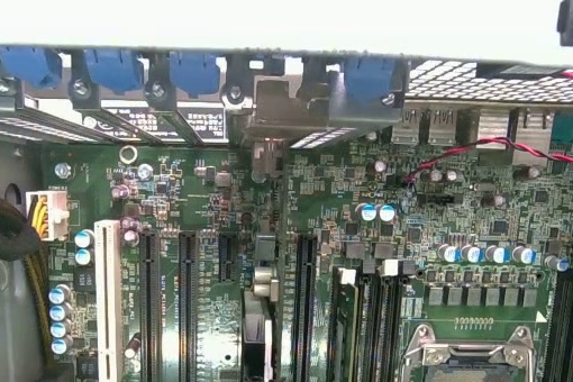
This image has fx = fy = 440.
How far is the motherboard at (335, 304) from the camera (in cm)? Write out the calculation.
Physical size ≈ 26.9 cm
Endpoints: (52, 291), (552, 314)
Size in the image = √((552 − 52)² + (314 − 291)²) = 501 px
Depth = focal length × physical size / size in the image = 440 × 26.9 / 501 = 23.6 cm
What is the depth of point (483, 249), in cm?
23.5
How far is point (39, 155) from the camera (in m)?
0.222
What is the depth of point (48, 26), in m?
0.074
